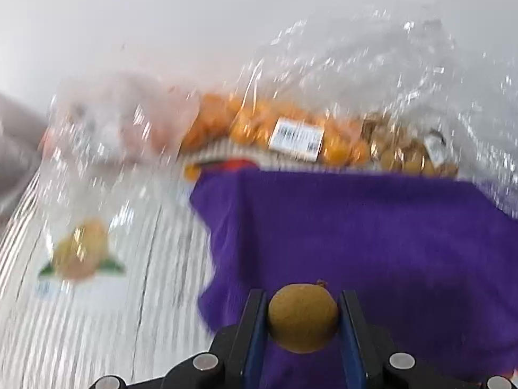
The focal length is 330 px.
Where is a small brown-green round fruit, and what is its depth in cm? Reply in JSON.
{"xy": [303, 317], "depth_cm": 10.4}
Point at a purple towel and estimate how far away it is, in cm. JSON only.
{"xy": [376, 242], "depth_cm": 30.2}
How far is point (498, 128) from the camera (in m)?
0.34
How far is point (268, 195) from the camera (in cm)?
29.4
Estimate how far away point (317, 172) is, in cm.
30.9
